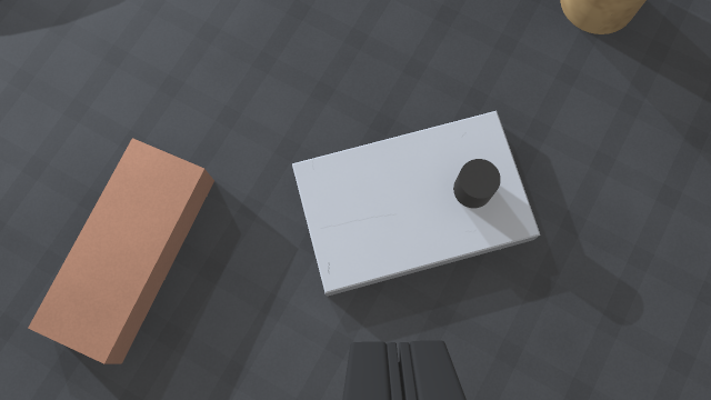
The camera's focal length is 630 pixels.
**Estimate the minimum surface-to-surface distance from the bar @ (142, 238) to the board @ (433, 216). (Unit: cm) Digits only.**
2.9

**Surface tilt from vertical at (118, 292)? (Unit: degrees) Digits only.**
90

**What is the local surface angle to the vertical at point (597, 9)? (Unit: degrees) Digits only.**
0

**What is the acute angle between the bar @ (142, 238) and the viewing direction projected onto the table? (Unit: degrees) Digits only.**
26

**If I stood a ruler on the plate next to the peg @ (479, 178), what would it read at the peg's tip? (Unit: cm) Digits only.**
1.3

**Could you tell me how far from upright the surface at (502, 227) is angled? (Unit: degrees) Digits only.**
90

